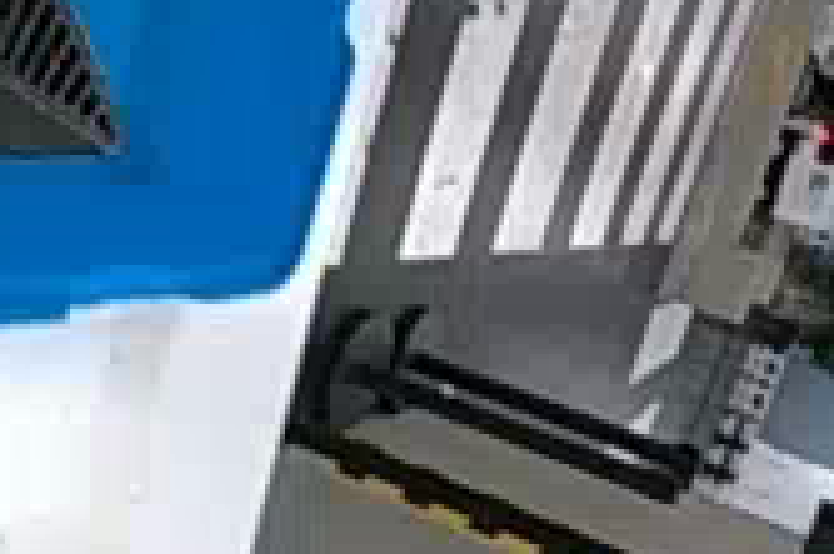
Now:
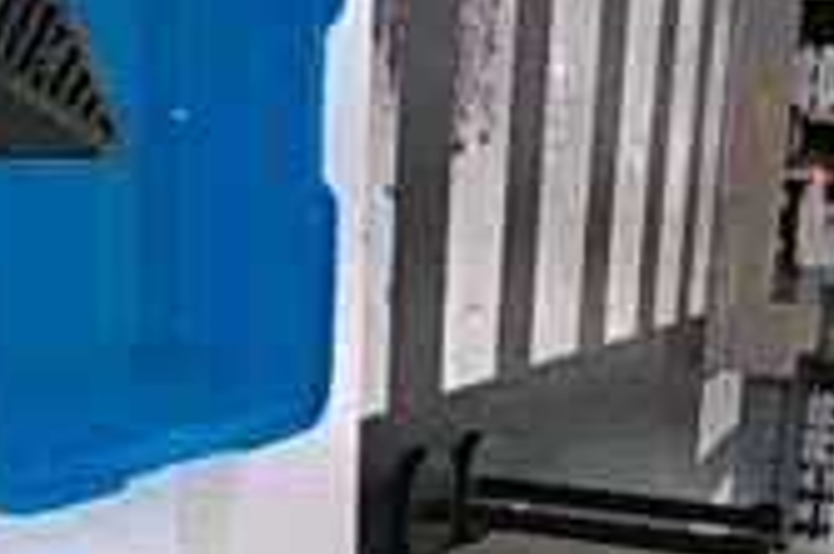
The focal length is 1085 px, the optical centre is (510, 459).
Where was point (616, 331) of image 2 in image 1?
[583, 239]
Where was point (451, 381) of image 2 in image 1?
[410, 250]
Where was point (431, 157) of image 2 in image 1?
[444, 16]
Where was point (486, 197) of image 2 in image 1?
[489, 70]
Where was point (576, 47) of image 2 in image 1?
out of view
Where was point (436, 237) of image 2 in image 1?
[429, 100]
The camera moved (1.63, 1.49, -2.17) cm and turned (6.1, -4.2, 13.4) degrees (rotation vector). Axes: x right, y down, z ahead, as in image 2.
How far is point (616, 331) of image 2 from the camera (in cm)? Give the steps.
Same point in image 1: (583, 239)
Lens distortion: small
Corrected for the turn = (583, 239) rotated by (-6.1, 4.2, -13.4) degrees = (622, 335)
Parallax in x = 622 - 616 = 6 px, too small to triangulate
Depth ≈ 456.5 cm
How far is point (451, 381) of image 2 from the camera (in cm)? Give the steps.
Same point in image 1: (410, 250)
Lens distortion: small
Corrected for the turn = (410, 250) rotated by (-6.1, 4.2, -13.4) degrees = (459, 387)
Parallax in x = 459 - 451 = 8 px, too small to triangulate
Depth ≈ 293.0 cm
